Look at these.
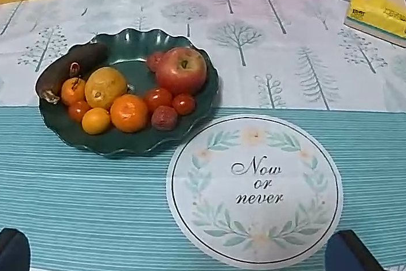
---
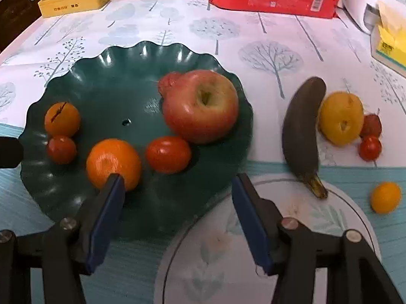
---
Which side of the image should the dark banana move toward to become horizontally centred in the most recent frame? left
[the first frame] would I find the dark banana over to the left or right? left
